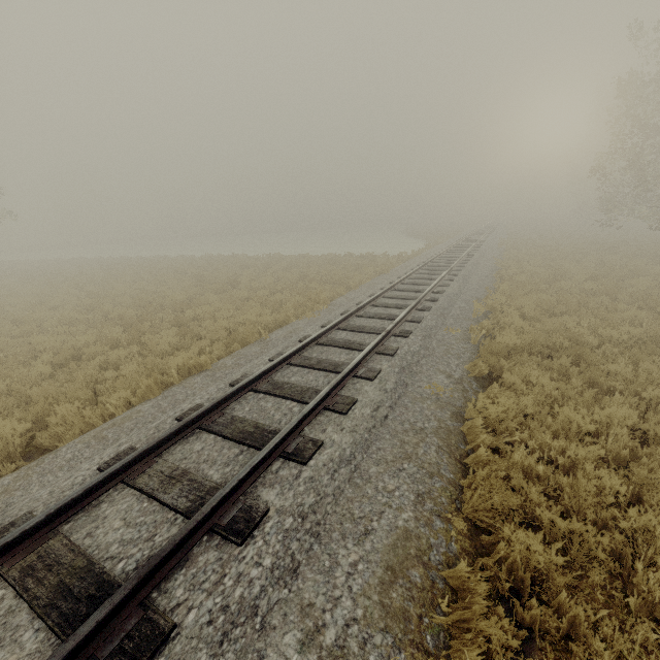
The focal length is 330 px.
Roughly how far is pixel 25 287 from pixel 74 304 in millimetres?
9306

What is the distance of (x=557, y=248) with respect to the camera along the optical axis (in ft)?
76.0

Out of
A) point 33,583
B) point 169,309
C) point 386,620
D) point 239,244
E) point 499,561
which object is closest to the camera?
point 386,620

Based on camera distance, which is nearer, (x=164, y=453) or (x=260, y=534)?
(x=260, y=534)

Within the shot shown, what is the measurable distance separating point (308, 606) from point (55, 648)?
1975mm

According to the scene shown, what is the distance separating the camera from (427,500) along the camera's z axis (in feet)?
13.0

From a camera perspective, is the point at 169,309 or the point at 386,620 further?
the point at 169,309

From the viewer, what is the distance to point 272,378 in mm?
6500

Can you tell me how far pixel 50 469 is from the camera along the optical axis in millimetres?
4684

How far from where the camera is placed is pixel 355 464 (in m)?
4.44

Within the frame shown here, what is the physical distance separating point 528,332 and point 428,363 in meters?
3.93

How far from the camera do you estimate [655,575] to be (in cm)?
316

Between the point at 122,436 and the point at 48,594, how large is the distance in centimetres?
266

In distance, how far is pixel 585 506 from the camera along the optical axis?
388 cm

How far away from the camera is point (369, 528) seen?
3.56 metres

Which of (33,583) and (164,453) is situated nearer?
(33,583)

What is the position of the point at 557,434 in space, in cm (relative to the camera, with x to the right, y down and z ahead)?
(363, 167, 526)

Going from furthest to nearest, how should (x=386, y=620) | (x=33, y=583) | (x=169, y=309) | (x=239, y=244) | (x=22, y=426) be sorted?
1. (x=239, y=244)
2. (x=169, y=309)
3. (x=22, y=426)
4. (x=33, y=583)
5. (x=386, y=620)
